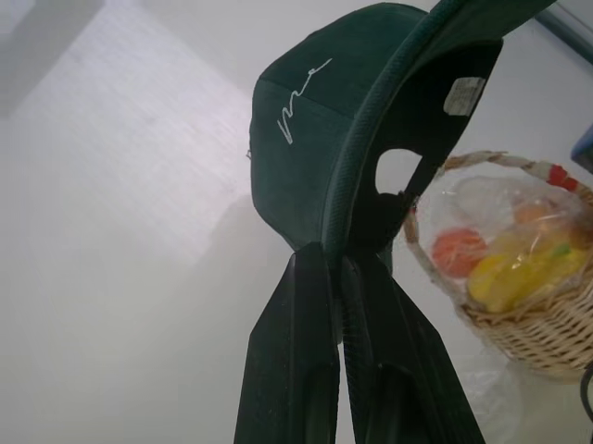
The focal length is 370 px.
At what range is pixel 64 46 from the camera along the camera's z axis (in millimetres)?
511

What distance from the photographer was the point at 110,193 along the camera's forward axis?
0.509m

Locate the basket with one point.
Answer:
(519, 305)

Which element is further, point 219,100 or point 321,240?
point 219,100

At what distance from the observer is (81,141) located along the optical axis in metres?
0.509

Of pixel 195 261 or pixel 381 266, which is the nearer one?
pixel 381 266

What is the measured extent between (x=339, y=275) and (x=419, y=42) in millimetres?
57

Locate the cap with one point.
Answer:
(315,139)

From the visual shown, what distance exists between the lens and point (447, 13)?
81mm

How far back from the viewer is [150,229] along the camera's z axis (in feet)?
1.681

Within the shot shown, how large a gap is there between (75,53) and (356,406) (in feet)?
2.026

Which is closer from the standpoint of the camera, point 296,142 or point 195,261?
point 296,142

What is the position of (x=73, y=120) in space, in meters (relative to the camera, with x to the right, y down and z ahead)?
(-0.313, -0.146, 0.509)

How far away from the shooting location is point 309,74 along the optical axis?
143 millimetres

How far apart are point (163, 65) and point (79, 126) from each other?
14.7 cm

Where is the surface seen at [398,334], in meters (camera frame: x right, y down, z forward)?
(0.019, 0.020, 0.065)

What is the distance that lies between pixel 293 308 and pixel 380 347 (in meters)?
0.017

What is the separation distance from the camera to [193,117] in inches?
20.43

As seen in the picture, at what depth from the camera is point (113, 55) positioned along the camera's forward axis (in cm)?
51.5
